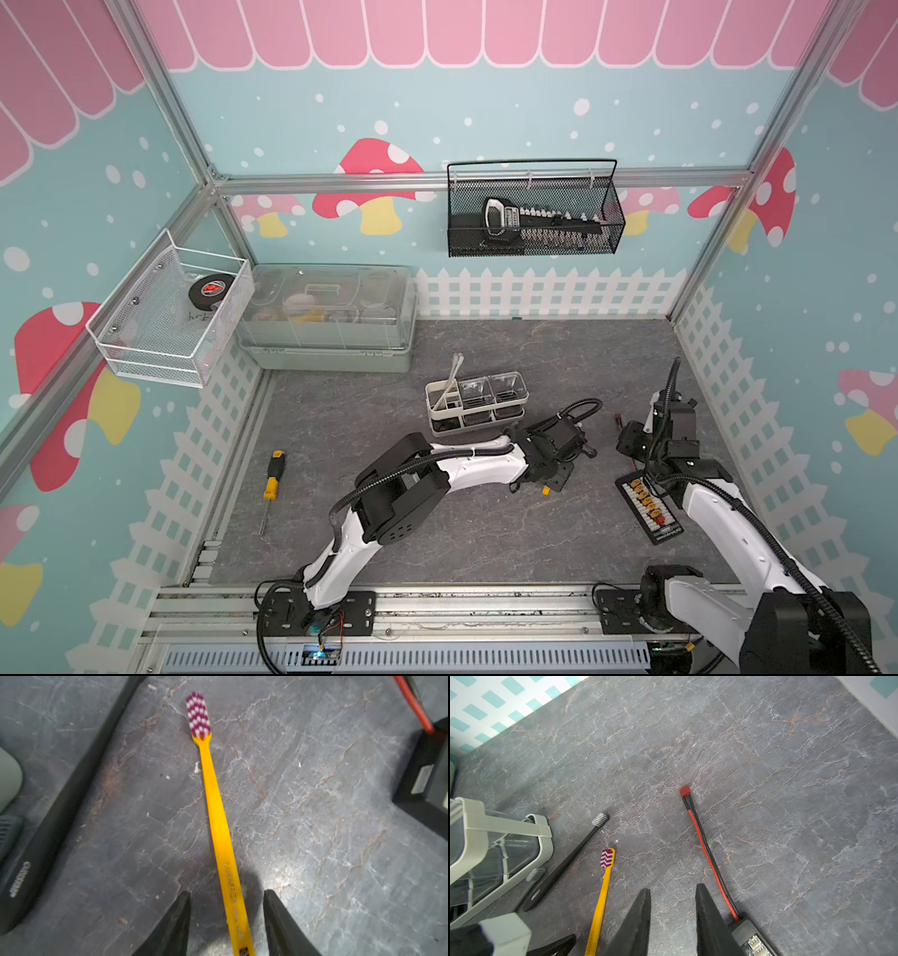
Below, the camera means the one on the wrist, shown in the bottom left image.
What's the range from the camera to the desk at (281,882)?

Approx. 10.5 centimetres.

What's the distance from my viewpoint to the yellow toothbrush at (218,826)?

Approx. 9.8 centimetres.

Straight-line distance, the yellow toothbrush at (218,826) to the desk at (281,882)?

Approx. 5.6 centimetres.

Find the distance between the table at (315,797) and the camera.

Approx. 11.0 centimetres.

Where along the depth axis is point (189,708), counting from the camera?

Approx. 10.3 centimetres.

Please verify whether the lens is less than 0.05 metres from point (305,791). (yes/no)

No.

